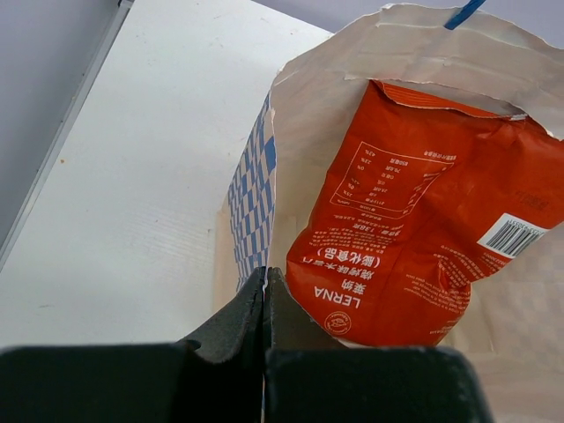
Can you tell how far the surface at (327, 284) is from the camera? The camera is 28.7 cm from the surface at (327, 284).
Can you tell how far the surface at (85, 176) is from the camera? The camera is 35.8 cm from the surface at (85, 176).
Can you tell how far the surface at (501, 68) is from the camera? The camera is 19.2 cm from the surface at (501, 68).
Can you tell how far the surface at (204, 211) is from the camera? The camera is 37.6 cm from the surface at (204, 211).
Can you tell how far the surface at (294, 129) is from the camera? The camera is 22.8 cm from the surface at (294, 129).
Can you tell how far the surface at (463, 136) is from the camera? The camera is 22.8 cm from the surface at (463, 136).
